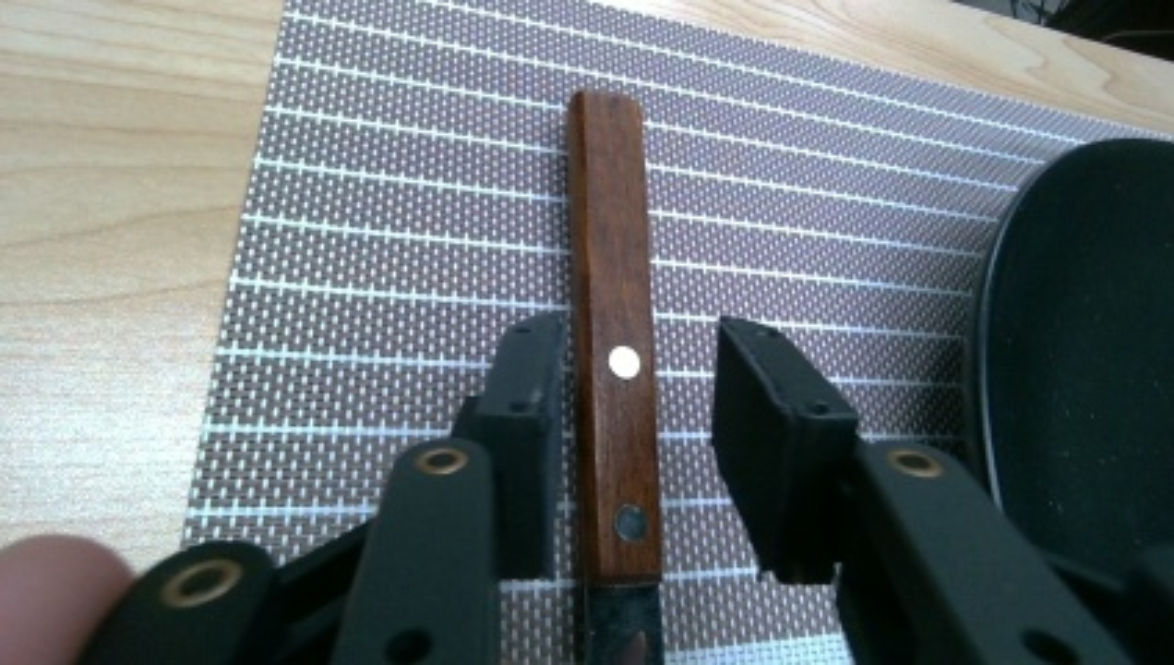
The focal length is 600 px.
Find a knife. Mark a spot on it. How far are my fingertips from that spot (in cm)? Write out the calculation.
Where the fingertips would meet: pixel (638, 372), depth ≈ 11.4 cm
Knife: pixel (604, 117), depth ≈ 12.1 cm
Forward = object depth - fingertip depth = 12.1 - 11.4 = 0.7 cm
Right of the fingertips ≈ -0.6 cm
Down from the fingertips ≈ -5.1 cm
Straight-line distance = √(forward² + right² + down²) = √(0.7² + (-0.6)² + (-5.1)²) = 5.2 cm
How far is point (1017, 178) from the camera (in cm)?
18.5
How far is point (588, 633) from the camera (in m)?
0.096
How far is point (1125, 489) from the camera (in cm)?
13.9
